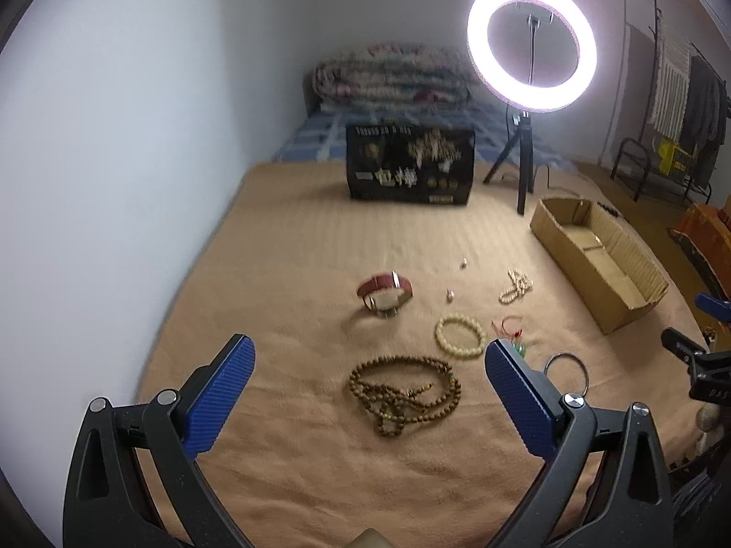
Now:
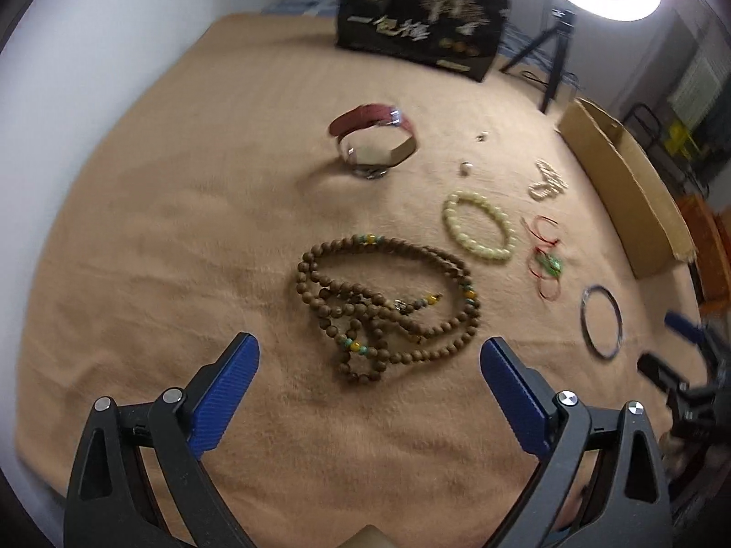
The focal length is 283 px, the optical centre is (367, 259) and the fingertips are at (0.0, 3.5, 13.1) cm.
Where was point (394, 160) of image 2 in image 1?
[400, 302]
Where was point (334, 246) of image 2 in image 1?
[369, 364]
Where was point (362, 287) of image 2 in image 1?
[387, 385]
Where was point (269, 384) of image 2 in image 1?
[338, 441]
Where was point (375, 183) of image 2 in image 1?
[390, 321]
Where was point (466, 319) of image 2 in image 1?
[451, 395]
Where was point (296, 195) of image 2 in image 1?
[342, 334]
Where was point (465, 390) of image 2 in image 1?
[455, 436]
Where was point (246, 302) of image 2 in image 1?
[320, 398]
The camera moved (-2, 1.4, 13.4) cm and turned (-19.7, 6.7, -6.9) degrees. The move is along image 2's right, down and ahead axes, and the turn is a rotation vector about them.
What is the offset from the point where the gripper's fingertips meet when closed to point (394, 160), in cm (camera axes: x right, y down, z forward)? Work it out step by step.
In image 1: (400, 302)
Lens distortion: too large to triangulate
Depth by eye ≈ 21.3 cm
Right of the camera ≈ 2.2 cm
Down from the camera ≈ -7.8 cm
From the fingertips = (right, down, depth) − fingertips = (2.2, -7.8, 21.3) − (0.0, 3.5, 13.1) = (2.2, -11.3, 8.2) cm
Between the fingers? no
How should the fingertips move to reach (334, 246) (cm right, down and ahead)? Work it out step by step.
In image 1: (369, 364)
Lens distortion: too large to triangulate
Depth by eye ≈ 17.4 cm
Right of the camera = (x − centre x) × depth ÷ focal length = (334 − 367) × 17.4 ÷ 283 = -2.0 cm
Down from the camera = (y − centre y) × depth ÷ focal length = (246 − 259) × 17.4 ÷ 283 = -0.8 cm
From the fingertips = (right, down, depth) − fingertips = (-2.0, -0.8, 17.4) − (0.0, 3.5, 13.1) = (-2.0, -4.3, 4.3) cm
Between the fingers? no
